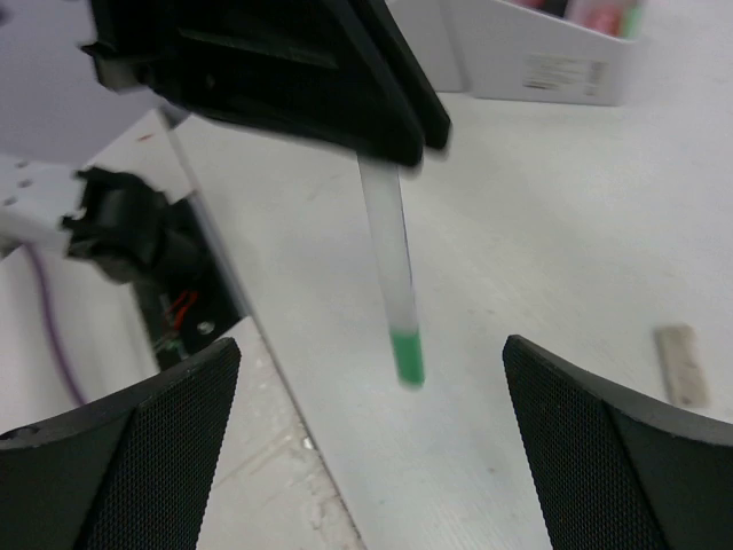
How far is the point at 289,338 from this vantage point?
43.7 cm

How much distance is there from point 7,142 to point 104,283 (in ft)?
0.777

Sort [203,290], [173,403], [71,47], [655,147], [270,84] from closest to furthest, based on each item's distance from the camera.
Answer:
[173,403] → [270,84] → [655,147] → [203,290] → [71,47]

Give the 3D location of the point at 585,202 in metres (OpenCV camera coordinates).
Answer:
(0.178, -0.067, 0.378)

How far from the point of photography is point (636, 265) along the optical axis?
34.6 centimetres

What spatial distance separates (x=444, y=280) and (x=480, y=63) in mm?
201

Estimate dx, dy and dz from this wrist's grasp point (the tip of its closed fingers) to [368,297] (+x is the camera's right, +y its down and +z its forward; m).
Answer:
(-0.005, -0.004, 0.272)

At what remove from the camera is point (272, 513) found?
0.374 meters

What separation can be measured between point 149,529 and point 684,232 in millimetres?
388

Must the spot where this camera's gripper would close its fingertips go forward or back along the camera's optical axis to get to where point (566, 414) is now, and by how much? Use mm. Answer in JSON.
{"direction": "back", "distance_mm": 48}

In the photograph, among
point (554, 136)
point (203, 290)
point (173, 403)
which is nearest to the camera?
point (173, 403)

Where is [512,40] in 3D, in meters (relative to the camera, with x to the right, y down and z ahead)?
(0.114, -0.201, 0.371)

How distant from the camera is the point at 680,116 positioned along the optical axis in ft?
1.228

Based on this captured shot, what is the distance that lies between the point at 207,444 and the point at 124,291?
49.2cm

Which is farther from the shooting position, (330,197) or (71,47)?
(71,47)

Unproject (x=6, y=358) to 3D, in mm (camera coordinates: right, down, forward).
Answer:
(-478, 98, 575)

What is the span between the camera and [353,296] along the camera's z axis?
42.8 cm

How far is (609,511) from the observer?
83 millimetres

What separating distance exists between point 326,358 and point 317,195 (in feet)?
0.592

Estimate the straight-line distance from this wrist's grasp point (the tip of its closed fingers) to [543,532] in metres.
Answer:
0.248

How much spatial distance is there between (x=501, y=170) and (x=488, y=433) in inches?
9.23

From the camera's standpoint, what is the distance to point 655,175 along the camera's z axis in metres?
0.365

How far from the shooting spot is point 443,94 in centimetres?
47.5

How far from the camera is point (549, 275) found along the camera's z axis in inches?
14.45

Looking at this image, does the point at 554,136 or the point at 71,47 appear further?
the point at 71,47

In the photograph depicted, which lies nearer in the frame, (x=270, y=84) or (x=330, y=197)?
(x=270, y=84)

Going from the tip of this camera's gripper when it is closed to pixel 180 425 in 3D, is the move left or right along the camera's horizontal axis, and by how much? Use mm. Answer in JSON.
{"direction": "left", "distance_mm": 44}
